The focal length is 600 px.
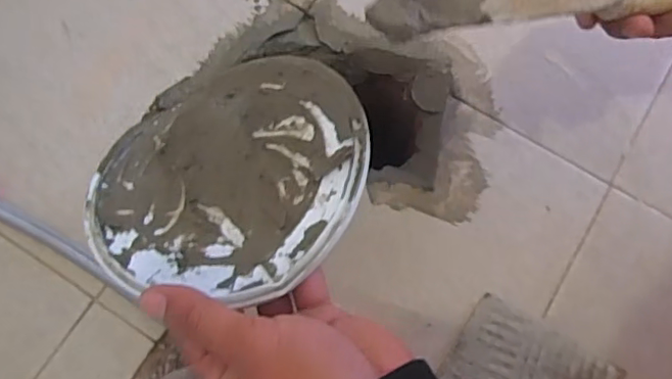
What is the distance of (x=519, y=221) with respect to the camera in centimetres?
48.1

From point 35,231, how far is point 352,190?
0.292 meters

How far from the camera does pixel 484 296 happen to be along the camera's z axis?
1.520 feet

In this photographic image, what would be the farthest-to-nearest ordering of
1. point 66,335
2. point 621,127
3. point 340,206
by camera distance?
point 621,127, point 66,335, point 340,206

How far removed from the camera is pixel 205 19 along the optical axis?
52.5 cm

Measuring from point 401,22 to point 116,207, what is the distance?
0.195 meters

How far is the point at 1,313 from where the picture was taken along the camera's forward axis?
45.7cm

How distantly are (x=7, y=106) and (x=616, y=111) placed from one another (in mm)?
509

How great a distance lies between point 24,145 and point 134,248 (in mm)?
223

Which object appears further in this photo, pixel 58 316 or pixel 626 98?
pixel 626 98

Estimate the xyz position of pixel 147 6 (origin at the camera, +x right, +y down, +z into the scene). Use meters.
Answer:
(-0.167, -0.162, 0.528)

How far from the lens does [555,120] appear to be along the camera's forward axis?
19.83 inches

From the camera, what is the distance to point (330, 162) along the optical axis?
1.056 feet

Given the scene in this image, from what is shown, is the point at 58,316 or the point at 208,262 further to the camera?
the point at 58,316

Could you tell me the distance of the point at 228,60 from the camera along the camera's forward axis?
0.518 metres

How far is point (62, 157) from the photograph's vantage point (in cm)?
48.7

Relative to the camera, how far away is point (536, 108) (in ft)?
1.656

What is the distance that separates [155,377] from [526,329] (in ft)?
0.899

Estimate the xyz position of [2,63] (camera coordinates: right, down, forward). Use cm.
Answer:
(-28.1, -10.6, 50.3)

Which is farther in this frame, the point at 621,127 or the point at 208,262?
the point at 621,127

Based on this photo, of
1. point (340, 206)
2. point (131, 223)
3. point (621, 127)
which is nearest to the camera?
point (340, 206)

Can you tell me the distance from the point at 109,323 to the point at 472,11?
0.346m

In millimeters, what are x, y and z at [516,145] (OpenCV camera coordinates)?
(149, -36, 496)
